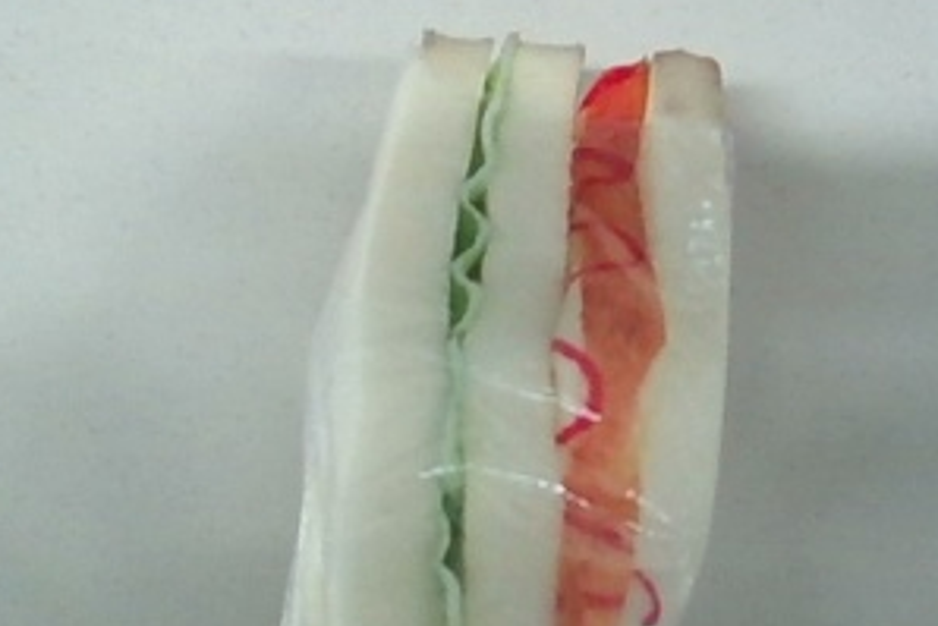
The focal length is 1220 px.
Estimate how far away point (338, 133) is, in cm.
22.4
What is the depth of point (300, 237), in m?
0.231
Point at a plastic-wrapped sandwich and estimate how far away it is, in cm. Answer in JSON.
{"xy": [517, 363], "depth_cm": 13.9}
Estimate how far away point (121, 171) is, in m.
0.226
